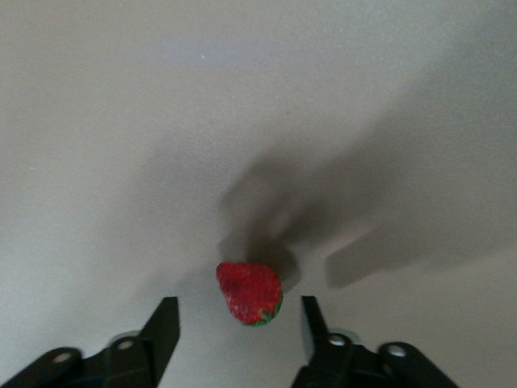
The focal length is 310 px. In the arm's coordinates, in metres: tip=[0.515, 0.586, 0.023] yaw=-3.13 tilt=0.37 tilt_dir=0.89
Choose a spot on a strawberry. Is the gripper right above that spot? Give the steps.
Strawberry: at (250, 293)
Where the gripper would land: (248, 289)
Error right in the picture ≈ 0.008 m
Error up in the picture ≈ 0.018 m
Picture right, in the arm's axes = (cos(yaw), sin(yaw)) = (cos(-3.13), sin(-3.13)) = (-1.000, -0.012)
Picture up, in the arm's axes = (-sin(yaw), cos(yaw)) = (0.012, -1.000)
Move = error right × picture right + error up × picture up = 0.008 × (-1.000, -0.012) + 0.018 × (0.012, -1.000) = (-0.008, -0.018) m
New position = tip + move = (0.515, 0.586) + (-0.008, -0.018) = (0.507, 0.568) m
Length of the move = √((-0.008)² + (-0.018)²) = 0.01970 m
Lined up (within 0.02 m)? 0.01970 < 0.02, so yes
